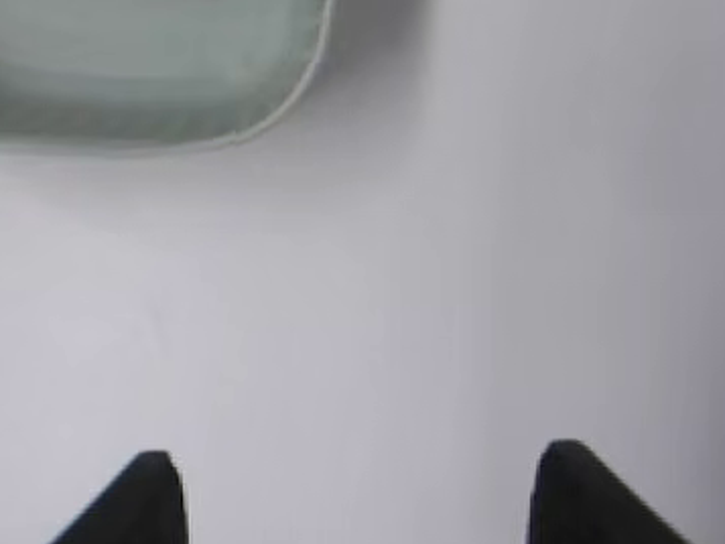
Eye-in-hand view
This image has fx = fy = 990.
Query: Estimate, in the real 3D scene, the distance from the spot at [346, 210] to the spot at [118, 240]. I need it in m. Answer in JSON.
Result: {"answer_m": 0.074}
Query: Depth estimate for the spot at [181, 329], please. I need it in m. Answer in JSON.
Result: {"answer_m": 0.325}
Query: how far is it the spot at [366, 193] to the spot at [181, 329]
I need it in m. Answer in JSON.
Result: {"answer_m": 0.075}
Query: I want to know how far the spot at [338, 275] is from the camera. I need it in m. Answer in JSON.
Result: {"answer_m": 0.324}
Query: Give me the depth of the spot at [366, 193]. I need it in m. Answer in JSON.
Result: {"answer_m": 0.322}
